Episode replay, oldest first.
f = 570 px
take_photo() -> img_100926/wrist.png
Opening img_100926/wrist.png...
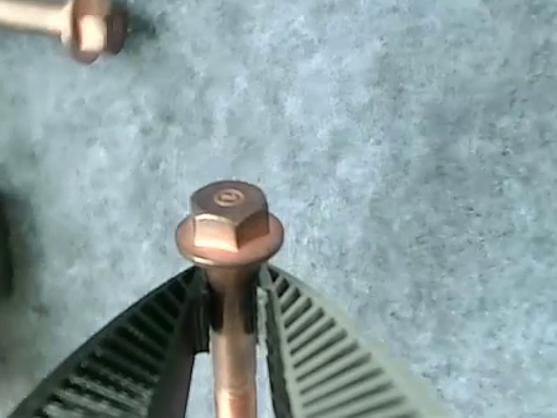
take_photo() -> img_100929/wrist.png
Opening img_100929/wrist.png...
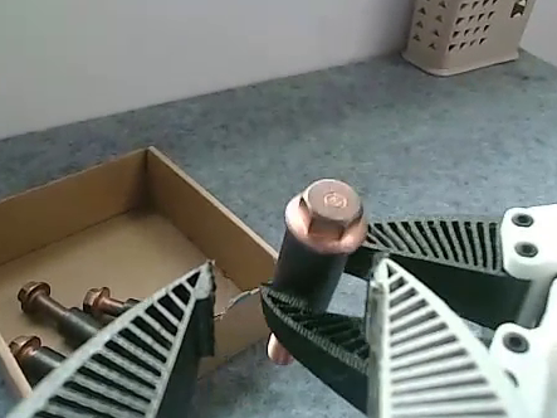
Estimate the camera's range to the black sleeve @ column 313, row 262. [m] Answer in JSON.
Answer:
{"result_m": 0.145}
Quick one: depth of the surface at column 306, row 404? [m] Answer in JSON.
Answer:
{"result_m": 0.314}
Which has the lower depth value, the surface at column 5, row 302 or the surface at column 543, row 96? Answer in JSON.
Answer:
{"result": "surface at column 5, row 302"}
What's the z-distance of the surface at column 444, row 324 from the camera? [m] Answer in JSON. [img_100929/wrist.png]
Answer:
{"result_m": 0.103}
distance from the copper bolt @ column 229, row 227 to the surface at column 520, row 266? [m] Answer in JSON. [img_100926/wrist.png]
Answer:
{"result_m": 0.097}
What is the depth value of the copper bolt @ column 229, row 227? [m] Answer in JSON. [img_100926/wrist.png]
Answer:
{"result_m": 0.104}
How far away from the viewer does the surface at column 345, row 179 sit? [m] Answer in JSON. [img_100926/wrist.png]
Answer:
{"result_m": 0.158}
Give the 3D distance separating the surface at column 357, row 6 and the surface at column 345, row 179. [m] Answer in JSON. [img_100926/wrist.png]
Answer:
{"result_m": 0.045}
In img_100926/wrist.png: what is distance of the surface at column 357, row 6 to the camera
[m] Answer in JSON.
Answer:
{"result_m": 0.141}
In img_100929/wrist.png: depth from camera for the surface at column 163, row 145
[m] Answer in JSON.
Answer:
{"result_m": 0.495}
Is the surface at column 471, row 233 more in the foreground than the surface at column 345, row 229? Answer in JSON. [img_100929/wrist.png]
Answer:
{"result": false}
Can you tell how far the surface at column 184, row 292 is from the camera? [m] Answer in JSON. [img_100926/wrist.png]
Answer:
{"result_m": 0.120}
